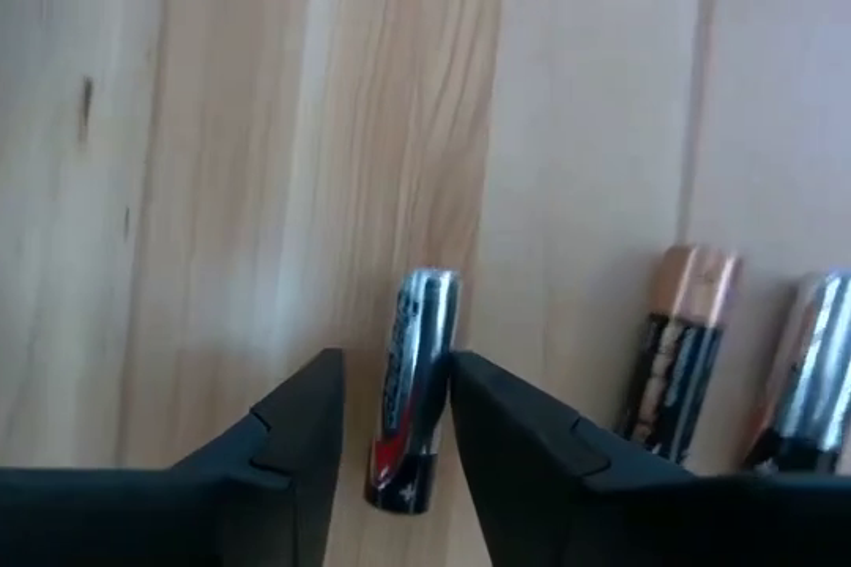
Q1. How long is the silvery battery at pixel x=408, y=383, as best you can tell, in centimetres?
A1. 4.9 centimetres

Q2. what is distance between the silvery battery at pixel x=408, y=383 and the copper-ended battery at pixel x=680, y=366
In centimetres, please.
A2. 5.4 centimetres

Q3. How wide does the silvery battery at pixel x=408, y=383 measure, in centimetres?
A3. 1.3 centimetres

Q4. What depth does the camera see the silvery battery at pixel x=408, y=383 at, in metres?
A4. 0.101 metres

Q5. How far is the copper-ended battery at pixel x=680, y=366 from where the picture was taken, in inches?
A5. 3.9 inches

